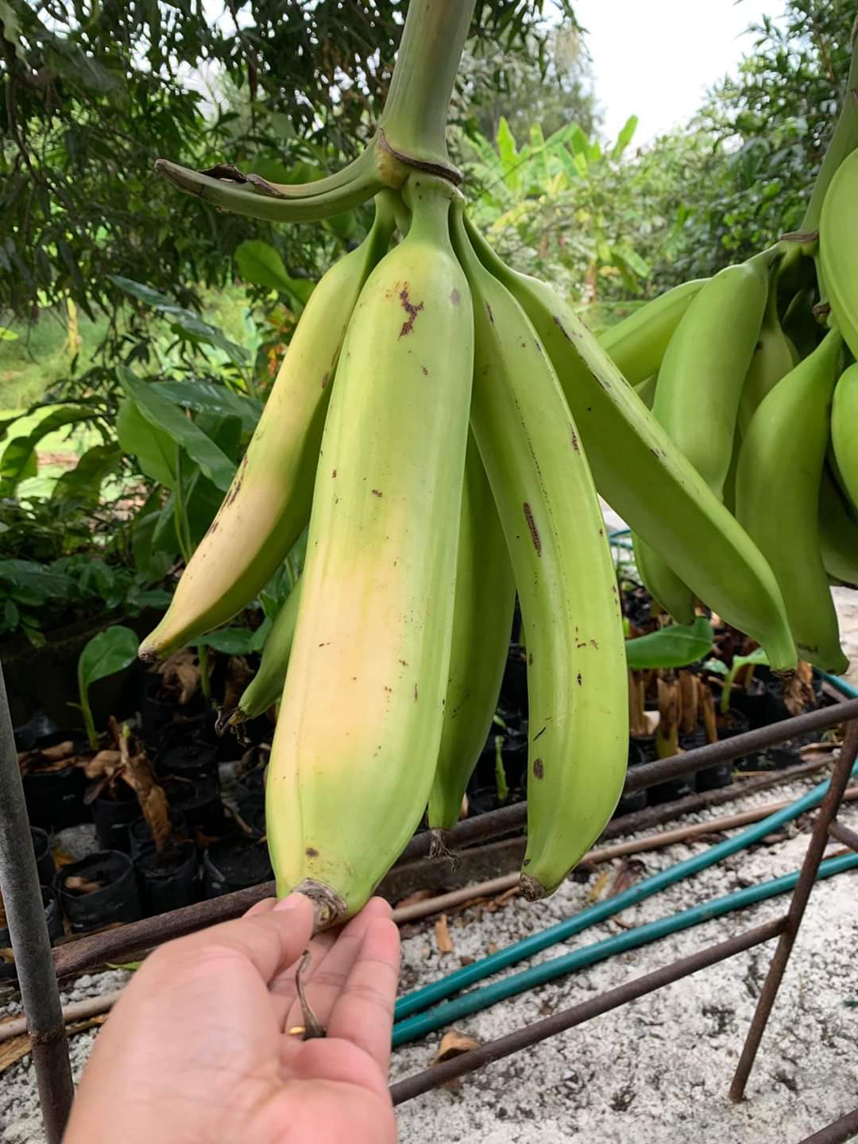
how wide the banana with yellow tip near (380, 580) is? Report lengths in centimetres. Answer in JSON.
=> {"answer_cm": 6.6}
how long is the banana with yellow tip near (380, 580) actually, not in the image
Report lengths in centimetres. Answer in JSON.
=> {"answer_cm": 32.9}
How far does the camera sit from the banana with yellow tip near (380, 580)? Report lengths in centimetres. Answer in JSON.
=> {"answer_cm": 44.6}
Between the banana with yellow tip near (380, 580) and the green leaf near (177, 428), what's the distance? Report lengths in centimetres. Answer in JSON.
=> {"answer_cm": 86.3}
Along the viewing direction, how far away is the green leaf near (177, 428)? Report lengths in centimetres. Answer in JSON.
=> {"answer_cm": 124.2}
